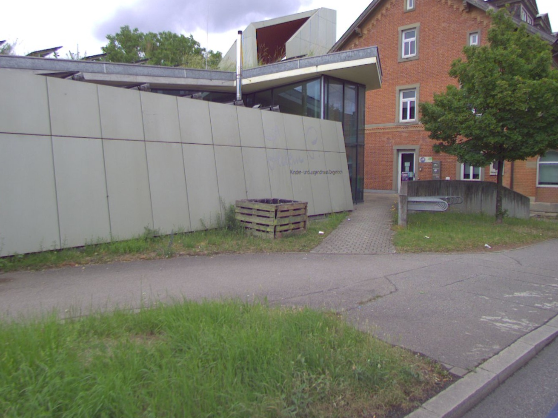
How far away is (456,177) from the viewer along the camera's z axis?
915 inches

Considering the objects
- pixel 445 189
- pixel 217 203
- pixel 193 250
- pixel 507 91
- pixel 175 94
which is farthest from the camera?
pixel 445 189

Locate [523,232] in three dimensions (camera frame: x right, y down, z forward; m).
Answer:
(7.06, 0.65, 13.13)

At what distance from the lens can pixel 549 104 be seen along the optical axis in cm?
1345

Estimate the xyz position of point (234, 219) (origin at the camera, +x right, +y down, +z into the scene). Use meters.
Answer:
(-1.11, 0.25, 10.31)

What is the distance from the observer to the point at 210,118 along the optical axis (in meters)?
10.4

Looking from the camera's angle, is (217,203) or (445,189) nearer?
(217,203)

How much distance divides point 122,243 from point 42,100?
290 cm

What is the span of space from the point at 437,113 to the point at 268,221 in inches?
353

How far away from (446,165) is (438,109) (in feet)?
29.4

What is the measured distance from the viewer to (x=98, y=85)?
811 cm

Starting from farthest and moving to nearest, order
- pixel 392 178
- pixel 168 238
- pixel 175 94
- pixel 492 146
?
pixel 392 178 → pixel 492 146 → pixel 175 94 → pixel 168 238

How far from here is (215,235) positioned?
29.8 ft

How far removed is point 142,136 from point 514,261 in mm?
7956

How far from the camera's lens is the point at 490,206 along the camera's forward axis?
19395mm

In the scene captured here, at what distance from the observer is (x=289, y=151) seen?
42.0 ft

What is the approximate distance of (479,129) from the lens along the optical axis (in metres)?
13.9

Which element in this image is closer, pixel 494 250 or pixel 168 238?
pixel 168 238

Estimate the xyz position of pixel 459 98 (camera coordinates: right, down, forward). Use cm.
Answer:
(622, -373, 1520)

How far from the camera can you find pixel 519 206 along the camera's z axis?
19.0 meters

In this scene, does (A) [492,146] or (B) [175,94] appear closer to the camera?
(B) [175,94]

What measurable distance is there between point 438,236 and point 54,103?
919 cm

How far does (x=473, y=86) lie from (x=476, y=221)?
447 cm
